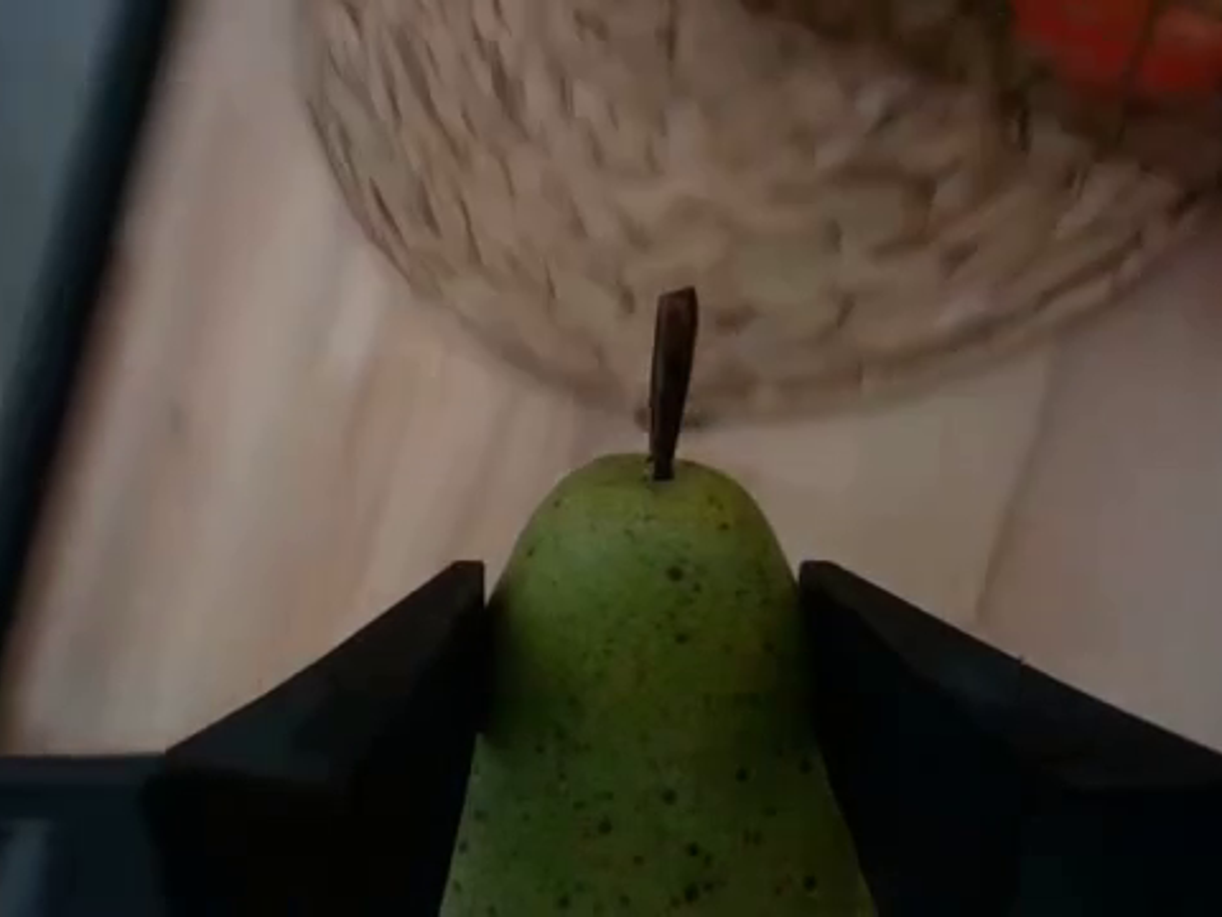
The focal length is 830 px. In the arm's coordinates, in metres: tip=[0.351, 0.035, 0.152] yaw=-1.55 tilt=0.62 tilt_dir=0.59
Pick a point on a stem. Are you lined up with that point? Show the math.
Stem: at (670, 385)
Going straight down, the gripper lands at: (654, 609)
Gap right in the image ≈ 0.005 m
Gap up in the image ≈ 0.028 m
Image right, in the arm's axes = (cos(yaw), sin(yaw)) = (cos(-1.55), sin(-1.55)) = (0.021, -1.000)
Image up, in the arm's axes = (-sin(yaw), cos(yaw)) = (1.000, 0.021)
Move = gap right * image right + gap up * image up = 0.005 * (0.021, -1.000) + 0.028 * (1.000, 0.021) = (0.028, -0.004) m
Target = tip + move = (0.351, 0.035) + (0.028, -0.004) = (0.379, 0.031) m
Length of the move = sqrt(0.028^2 + (-0.004)^2) = 0.028 m
Lined up (within 0.02 m)? 0.028 >= 0.02, so no
